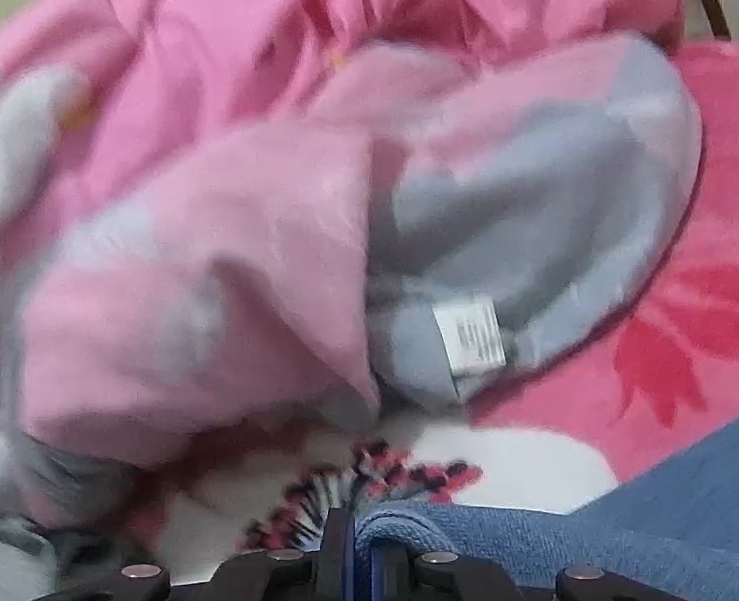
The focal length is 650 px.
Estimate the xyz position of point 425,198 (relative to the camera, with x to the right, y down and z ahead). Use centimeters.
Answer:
(2.8, -5.2, 33.6)

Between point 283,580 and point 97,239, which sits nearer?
point 283,580

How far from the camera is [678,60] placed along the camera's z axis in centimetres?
65.0

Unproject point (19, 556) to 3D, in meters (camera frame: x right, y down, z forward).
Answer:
(-0.214, 0.151, 0.342)

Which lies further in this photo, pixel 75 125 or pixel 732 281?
pixel 75 125

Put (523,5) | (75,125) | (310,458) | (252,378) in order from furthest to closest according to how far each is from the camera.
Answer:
(523,5)
(75,125)
(310,458)
(252,378)

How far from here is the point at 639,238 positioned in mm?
342

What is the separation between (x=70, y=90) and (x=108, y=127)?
0.141 feet

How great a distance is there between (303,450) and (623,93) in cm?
30.7

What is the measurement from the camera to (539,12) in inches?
25.58

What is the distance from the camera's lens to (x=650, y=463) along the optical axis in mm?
238

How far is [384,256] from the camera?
325mm

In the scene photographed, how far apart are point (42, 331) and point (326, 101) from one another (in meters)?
0.337

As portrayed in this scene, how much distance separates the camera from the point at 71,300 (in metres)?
0.283

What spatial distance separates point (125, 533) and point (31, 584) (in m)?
0.067

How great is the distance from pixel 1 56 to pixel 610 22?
0.591 meters

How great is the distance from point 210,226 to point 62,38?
310 millimetres

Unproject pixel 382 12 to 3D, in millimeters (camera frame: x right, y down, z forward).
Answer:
(13, -284, 616)

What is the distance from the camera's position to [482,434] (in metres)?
0.300

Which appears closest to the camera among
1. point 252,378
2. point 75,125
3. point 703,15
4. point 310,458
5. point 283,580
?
point 283,580

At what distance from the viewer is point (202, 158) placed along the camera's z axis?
1.079 ft

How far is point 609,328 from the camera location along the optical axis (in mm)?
322

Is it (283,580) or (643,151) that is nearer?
(283,580)
